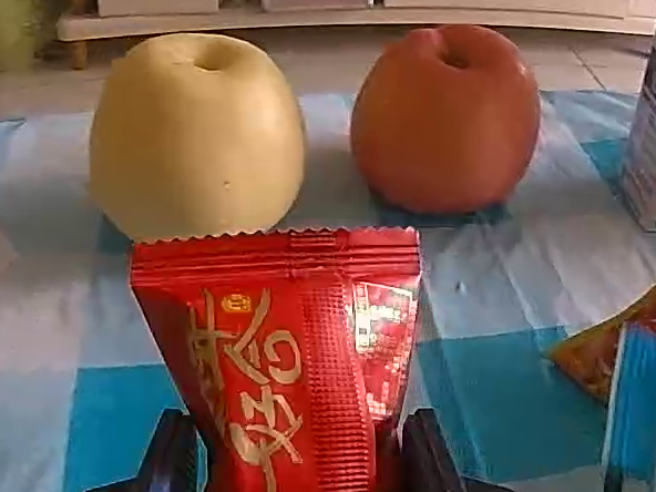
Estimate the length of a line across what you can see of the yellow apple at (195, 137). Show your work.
Real size ≈ 7.4 cm
Edge pixels: (90, 137), (305, 137)
Apparent size = 305 - 90 = 215 px
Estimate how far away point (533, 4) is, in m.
1.269
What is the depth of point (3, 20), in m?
1.260
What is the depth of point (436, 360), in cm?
21.6
